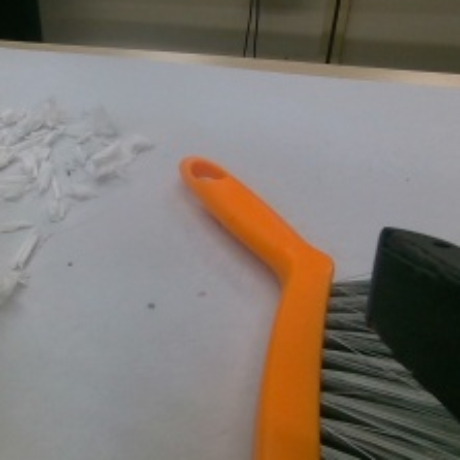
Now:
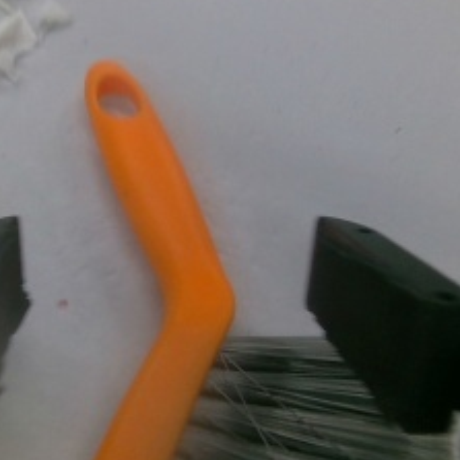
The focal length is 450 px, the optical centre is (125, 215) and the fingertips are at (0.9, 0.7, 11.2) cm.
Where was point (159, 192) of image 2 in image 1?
[255, 218]
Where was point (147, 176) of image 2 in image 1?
[243, 211]
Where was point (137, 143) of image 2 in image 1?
[229, 195]
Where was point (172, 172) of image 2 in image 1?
[259, 208]
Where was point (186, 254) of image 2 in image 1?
[287, 247]
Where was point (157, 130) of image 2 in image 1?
[240, 189]
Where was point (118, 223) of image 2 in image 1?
[226, 246]
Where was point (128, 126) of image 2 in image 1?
[219, 185]
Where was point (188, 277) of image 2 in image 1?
[293, 258]
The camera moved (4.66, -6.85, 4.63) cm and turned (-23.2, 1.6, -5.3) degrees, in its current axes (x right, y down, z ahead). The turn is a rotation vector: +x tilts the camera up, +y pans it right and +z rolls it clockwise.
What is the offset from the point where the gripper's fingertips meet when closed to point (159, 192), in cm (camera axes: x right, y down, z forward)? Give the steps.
Match in image 1: (255, 218)
Lens distortion: small
With the camera's turn undone = (255, 218) rotated by (23.2, -1.6, 5.3) degrees = (259, 40)
Shift in y = 40 - 192 = -152 px
Pixels from centre = 40 - 215 = -175 px
Depth = (focal length · move down - pixels from centre · move ahead) / shift = (450 · (-6.85) - (-175) · 4.63) / (-152) = (-3082.5 - (-810.25)) / (-152) = -2272.25 / (-152) = 14.9 cm
Right of the camera = (x - centre x) · depth / focal length = (159 - 125) · 14.9 / 450 = 1.1 cm
Down from the camera = (y - centre y) · depth / focal length = (192 - 215) · 14.9 / 450 = -0.8 cm
Offset = (right, down, depth) - fingertips = (1.1, -0.8, 14.9) - (0.9, 0.7, 11.2) = (0.2, -1.5, 3.7) cm
Is that point where the fingertips would close? no
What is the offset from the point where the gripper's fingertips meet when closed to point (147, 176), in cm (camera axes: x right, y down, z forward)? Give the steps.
Match in image 1: (243, 211)
Lens distortion: small
With the camera's turn undone = (243, 211) rotated by (23.2, -1.6, 5.3) degrees = (248, 30)
Shift in y = 30 - 176 = -146 px
Pixels from centre = 30 - 215 = -185 px
Depth = (focal length · move down - pixels from centre · move ahead) / shift = (450 · (-6.85) - (-185) · 4.63) / (-146) = (-3082.5 - (-856.55)) / (-146) = -2225.95 / (-146) = 15.2 cm
Right of the camera = (x - centre x) · depth / focal length = (147 - 125) · 15.2 / 450 = 0.7 cm
Down from the camera = (y - centre y) · depth / focal length = (176 - 215) · 15.2 / 450 = -1.3 cm
Offset = (right, down, depth) - fingertips = (0.7, -1.3, 15.2) - (0.9, 0.7, 11.2) = (-0.2, -2.0, 4.0) cm
Is that point where the fingertips would close? no
